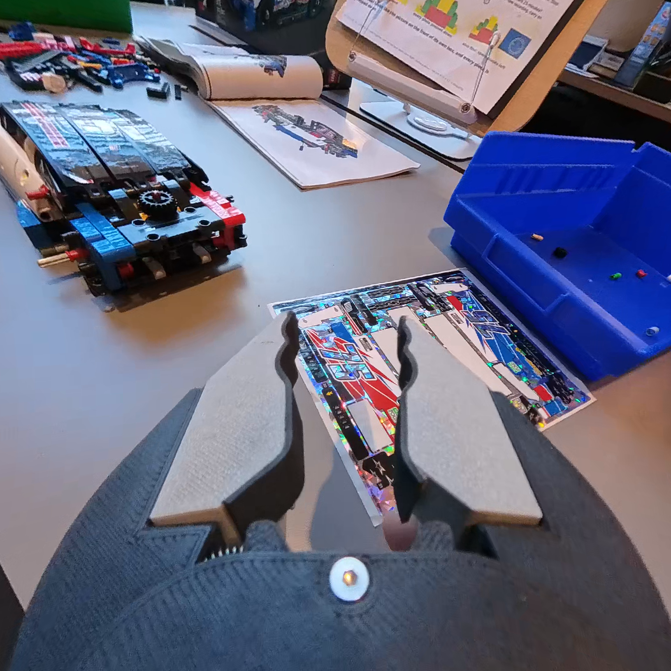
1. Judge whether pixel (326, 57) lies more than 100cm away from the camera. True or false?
false
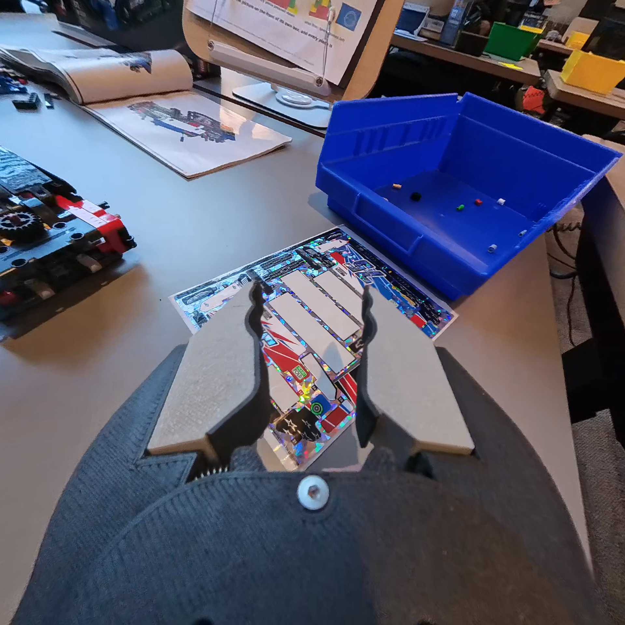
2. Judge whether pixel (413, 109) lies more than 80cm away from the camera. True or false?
false
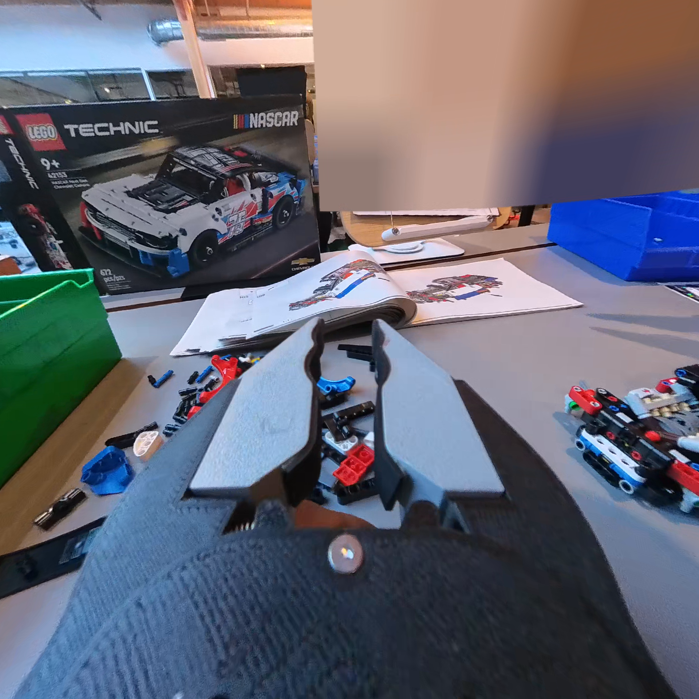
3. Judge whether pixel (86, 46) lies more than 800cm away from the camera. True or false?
false
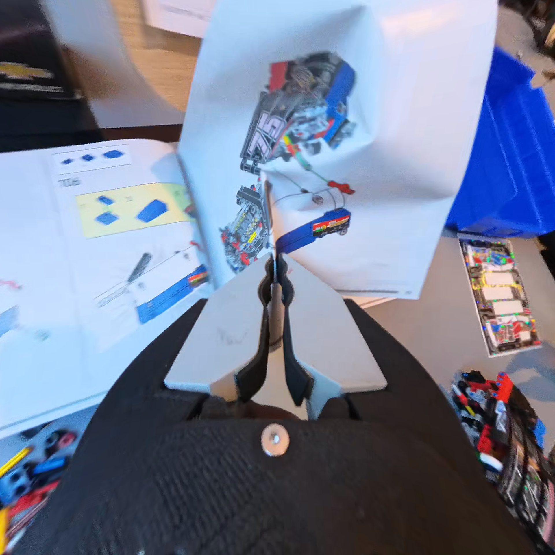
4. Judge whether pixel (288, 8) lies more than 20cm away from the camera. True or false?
false
